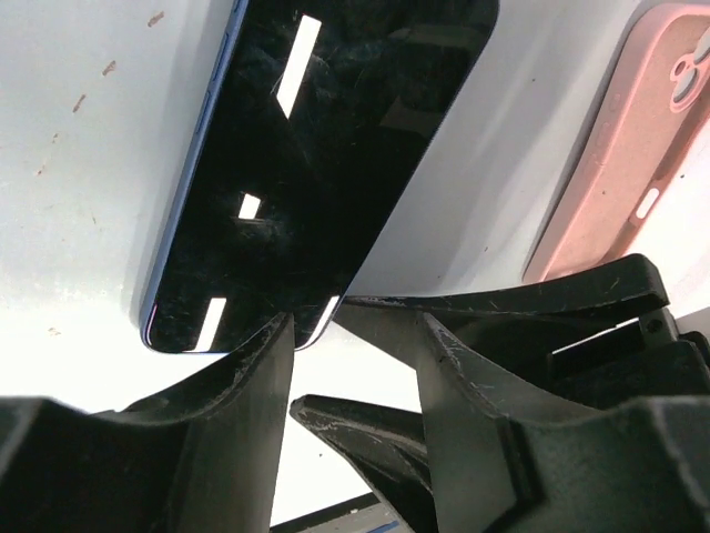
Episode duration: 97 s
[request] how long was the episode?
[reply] 97 seconds
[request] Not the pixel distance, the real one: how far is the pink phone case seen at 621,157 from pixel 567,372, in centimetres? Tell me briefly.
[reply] Close to 12.0 cm.
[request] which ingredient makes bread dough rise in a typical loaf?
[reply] Yeast
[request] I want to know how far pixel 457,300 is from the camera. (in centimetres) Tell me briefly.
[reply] It's about 16.9 cm away.
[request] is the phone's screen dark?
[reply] Yes, the phone's screen is dark.
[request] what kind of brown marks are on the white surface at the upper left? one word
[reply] Specks
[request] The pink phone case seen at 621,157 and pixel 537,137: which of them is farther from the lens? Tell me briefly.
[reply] The pink phone case seen at 621,157 is further away.
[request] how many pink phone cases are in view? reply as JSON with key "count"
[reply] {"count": 1}
